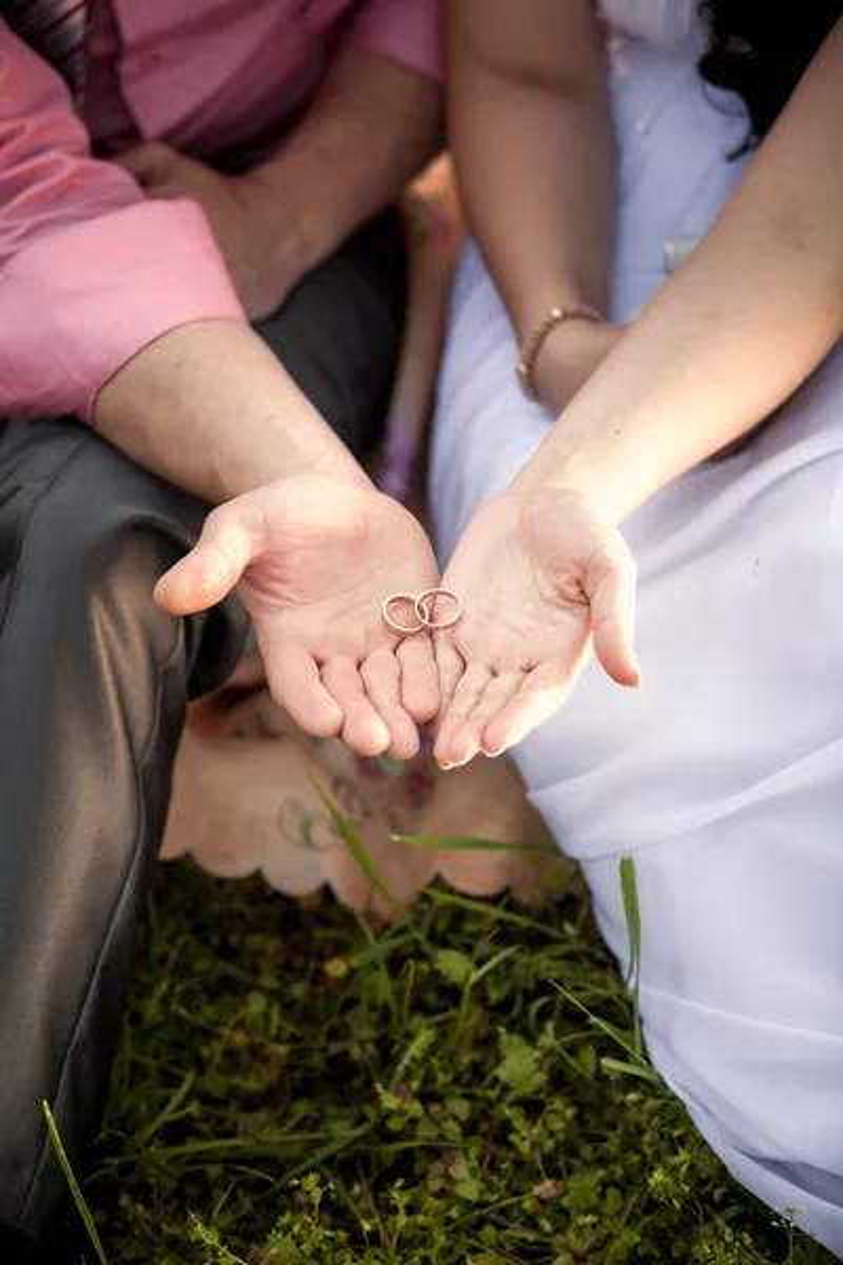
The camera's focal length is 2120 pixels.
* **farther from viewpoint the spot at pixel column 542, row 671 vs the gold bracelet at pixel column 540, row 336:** The gold bracelet at pixel column 540, row 336.
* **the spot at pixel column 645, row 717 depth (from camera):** 1.1 m.
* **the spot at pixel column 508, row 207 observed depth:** 1.4 m.
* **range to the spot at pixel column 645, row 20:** 1.3 m.
